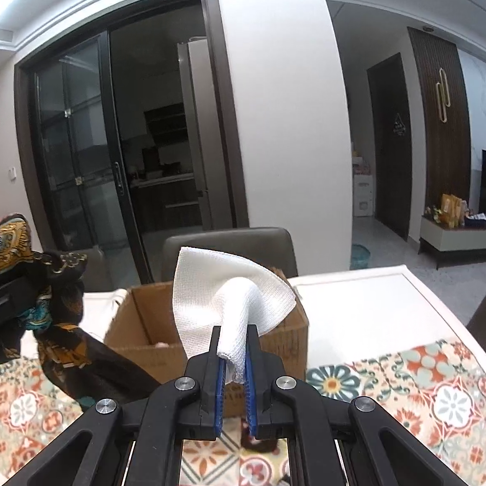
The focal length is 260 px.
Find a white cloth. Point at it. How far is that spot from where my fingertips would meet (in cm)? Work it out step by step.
Where the fingertips would meet: at (235, 336), depth ≈ 12.9 cm
White cloth: at (223, 289), depth ≈ 13.1 cm
Forward = object depth - fingertip depth = 13.1 - 12.9 = 0.2 cm
Right of the fingertips ≈ -0.6 cm
Down from the fingertips ≈ -2.4 cm
Total distance = √(forward² + right² + down²) = √(0.2² + (-0.6)² + (-2.4)²) = 2.5 cm
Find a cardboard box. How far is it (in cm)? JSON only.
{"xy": [142, 323], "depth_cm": 39.8}
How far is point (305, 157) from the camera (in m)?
1.220
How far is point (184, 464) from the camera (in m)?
0.252
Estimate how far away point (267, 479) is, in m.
0.224
